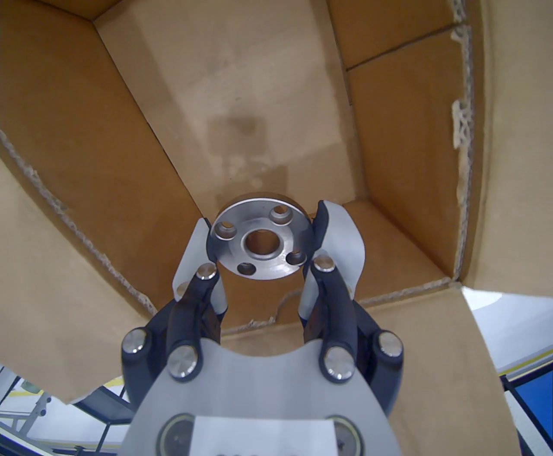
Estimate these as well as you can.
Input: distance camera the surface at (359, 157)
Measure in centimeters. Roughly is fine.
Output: 24 centimeters.
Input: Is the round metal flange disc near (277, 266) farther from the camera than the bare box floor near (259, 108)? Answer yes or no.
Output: No.
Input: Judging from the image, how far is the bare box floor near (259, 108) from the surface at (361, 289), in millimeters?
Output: 206 millimeters.
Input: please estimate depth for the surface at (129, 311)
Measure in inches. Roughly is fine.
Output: 6 inches.
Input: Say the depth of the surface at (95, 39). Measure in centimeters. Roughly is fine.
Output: 18 centimeters.
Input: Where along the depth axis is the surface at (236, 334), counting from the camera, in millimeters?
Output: 170 millimeters.
